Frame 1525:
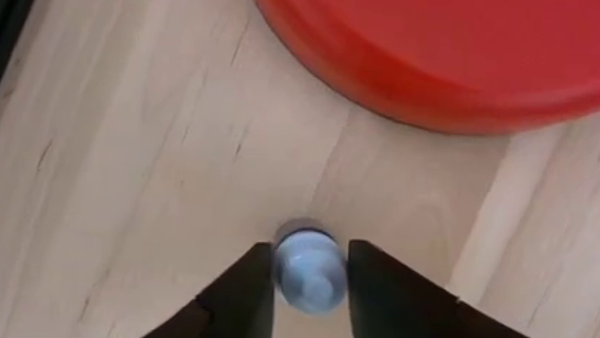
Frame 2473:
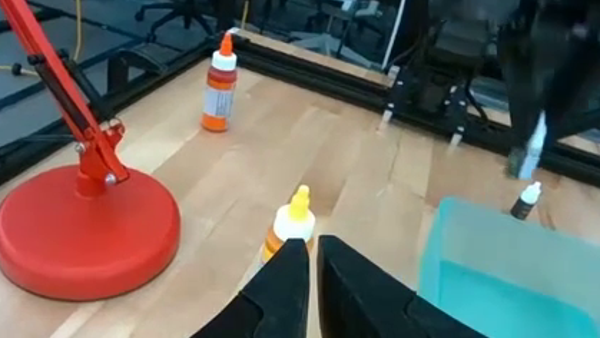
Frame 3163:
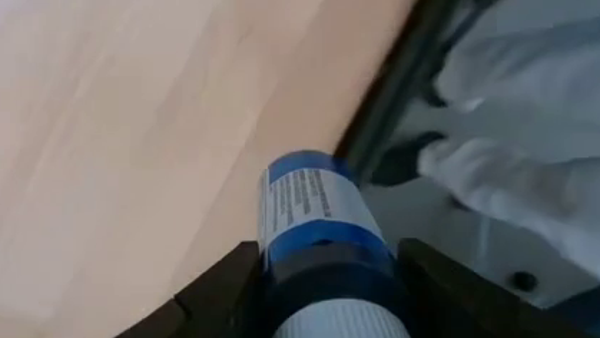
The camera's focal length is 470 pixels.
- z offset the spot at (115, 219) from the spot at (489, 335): 0.156 metres
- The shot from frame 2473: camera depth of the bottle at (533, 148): 0.332 metres
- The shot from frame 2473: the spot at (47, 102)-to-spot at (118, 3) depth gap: 1.349 metres
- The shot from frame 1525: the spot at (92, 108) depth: 0.126 metres
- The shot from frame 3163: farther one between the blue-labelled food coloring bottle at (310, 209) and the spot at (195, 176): the spot at (195, 176)
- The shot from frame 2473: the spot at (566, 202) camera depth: 0.630 metres
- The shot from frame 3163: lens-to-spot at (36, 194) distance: 0.204 metres
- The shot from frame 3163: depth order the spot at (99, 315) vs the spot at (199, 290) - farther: the spot at (99, 315)
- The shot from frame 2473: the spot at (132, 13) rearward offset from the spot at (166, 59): 2.744 metres
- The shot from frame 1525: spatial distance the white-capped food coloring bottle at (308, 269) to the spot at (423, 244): 0.047 metres
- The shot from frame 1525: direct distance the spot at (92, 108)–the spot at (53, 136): 0.013 metres
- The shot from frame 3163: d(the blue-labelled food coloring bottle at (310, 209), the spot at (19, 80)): 0.162 metres
